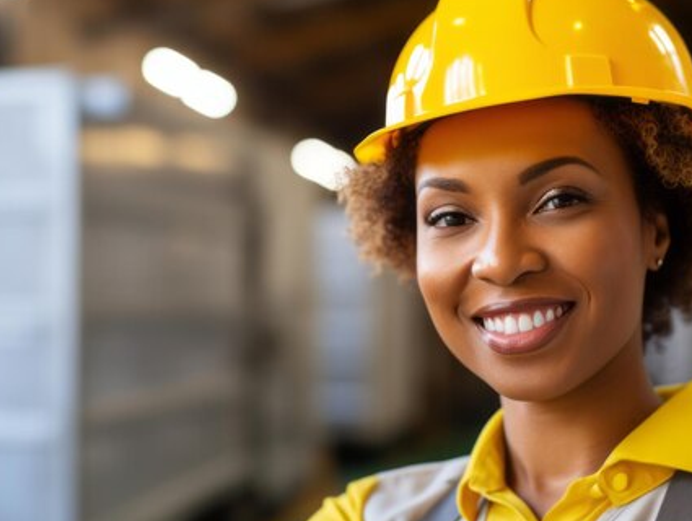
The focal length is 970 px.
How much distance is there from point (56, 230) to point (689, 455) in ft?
12.5

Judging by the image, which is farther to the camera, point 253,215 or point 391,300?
point 391,300

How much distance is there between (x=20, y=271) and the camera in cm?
479

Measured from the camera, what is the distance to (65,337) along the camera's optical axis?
15.4ft

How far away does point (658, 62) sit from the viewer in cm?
144

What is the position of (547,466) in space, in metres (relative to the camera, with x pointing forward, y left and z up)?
(1.51, -0.31, -0.32)

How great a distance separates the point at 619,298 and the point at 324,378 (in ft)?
30.5

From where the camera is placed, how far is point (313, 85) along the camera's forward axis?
568 inches

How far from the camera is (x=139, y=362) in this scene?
17.9 ft

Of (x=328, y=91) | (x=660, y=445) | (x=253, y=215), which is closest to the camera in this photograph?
(x=660, y=445)

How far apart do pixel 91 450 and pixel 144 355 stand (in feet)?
2.60

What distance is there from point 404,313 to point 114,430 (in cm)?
696

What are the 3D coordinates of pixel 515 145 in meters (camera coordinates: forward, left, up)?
(1.37, -0.24, 0.16)

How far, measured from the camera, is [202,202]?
6.32 meters

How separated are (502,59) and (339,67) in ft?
43.5

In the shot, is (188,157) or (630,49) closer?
(630,49)

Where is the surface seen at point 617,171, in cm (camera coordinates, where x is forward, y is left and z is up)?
(141, -40, 13)

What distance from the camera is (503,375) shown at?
4.61 ft

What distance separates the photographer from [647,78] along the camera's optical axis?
1413mm

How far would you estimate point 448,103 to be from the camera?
1.40 metres

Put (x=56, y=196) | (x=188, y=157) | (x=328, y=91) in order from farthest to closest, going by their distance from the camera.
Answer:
(x=328, y=91)
(x=188, y=157)
(x=56, y=196)

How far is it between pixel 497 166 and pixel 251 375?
607cm

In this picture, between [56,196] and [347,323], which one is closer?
[56,196]
